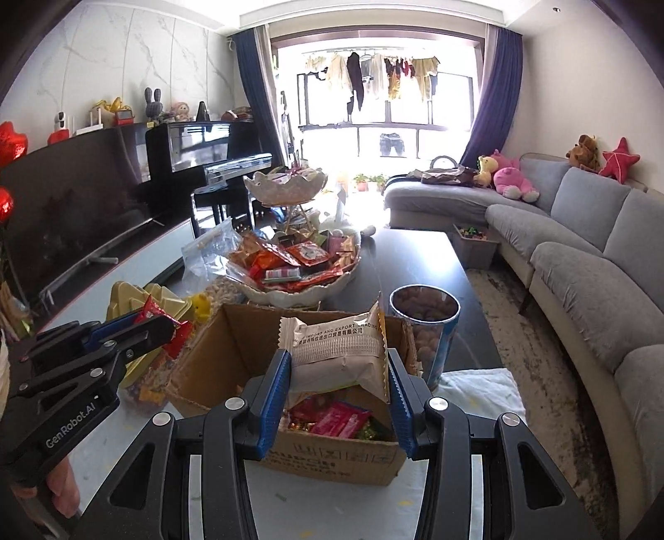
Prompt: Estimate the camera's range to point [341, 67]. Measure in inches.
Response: 89.4 in

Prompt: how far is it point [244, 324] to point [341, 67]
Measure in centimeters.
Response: 333.8 cm

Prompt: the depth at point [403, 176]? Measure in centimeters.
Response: 211.7 cm

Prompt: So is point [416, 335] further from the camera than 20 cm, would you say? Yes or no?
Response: yes

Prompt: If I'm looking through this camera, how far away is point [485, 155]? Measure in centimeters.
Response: 198.3 cm

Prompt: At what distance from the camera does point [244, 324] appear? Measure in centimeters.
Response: 31.4 cm

